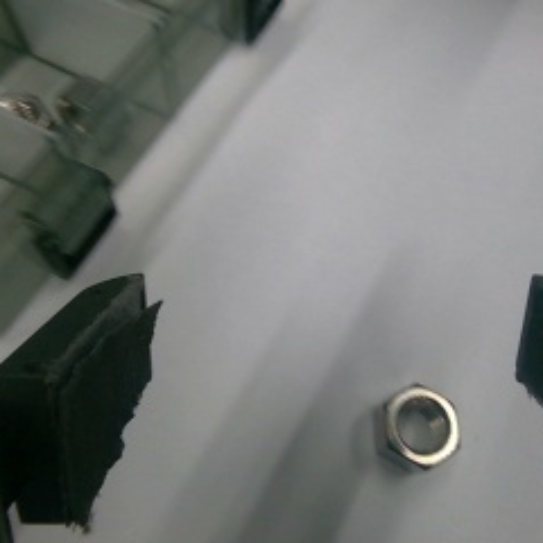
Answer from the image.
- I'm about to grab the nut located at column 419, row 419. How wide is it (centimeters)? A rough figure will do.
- I'd put it at 2 cm.
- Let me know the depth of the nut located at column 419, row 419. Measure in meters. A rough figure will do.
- The depth is 0.14 m.
